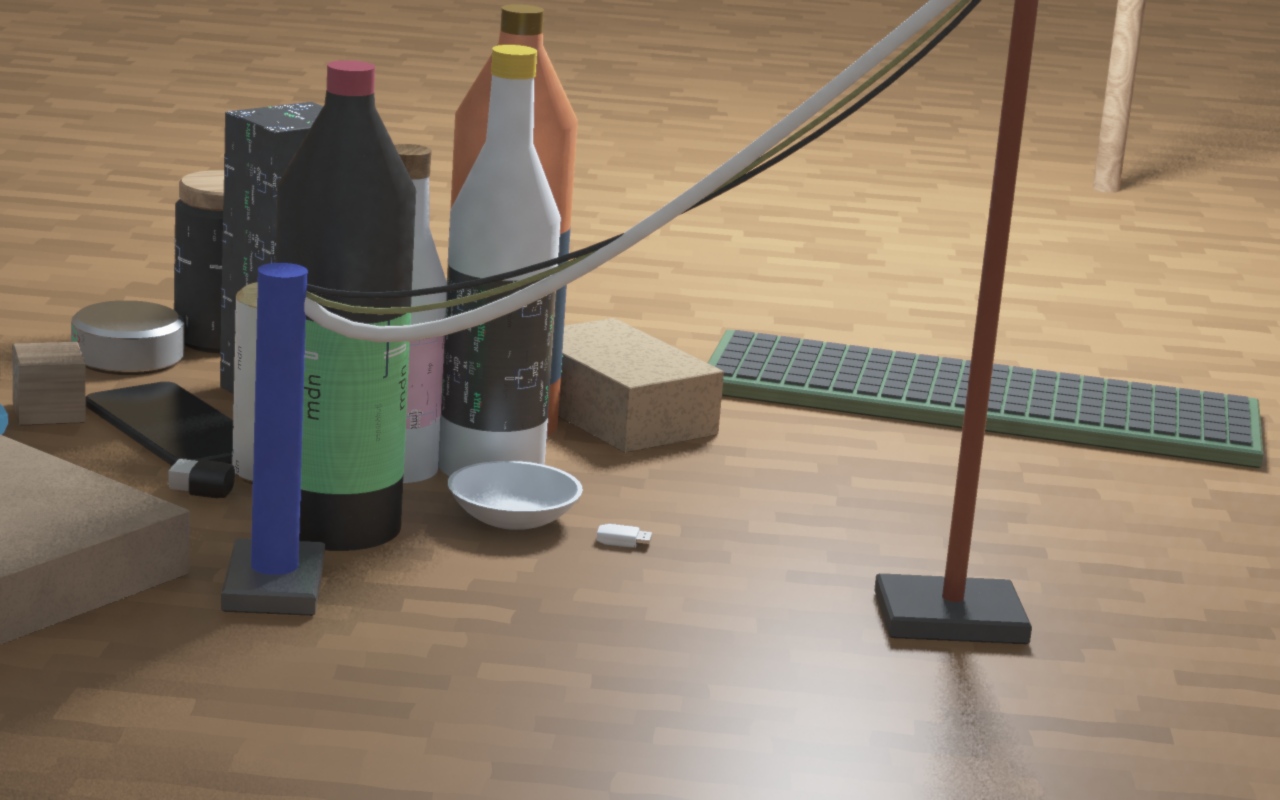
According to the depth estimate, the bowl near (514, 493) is 1.78 m from the camera.
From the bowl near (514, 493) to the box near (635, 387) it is 0.14 m.
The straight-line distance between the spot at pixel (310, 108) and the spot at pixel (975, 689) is 0.69 m.
